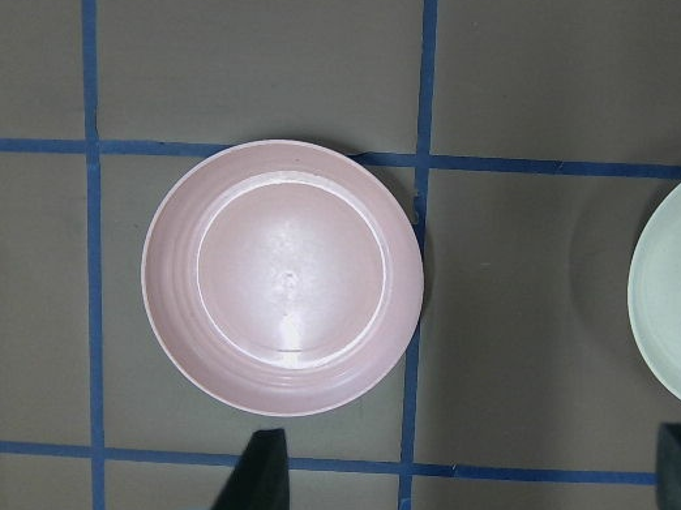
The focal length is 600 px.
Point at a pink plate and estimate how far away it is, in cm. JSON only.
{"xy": [283, 278], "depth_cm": 46.0}
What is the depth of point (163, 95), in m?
0.45
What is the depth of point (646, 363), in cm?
46.6
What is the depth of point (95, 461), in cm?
48.2
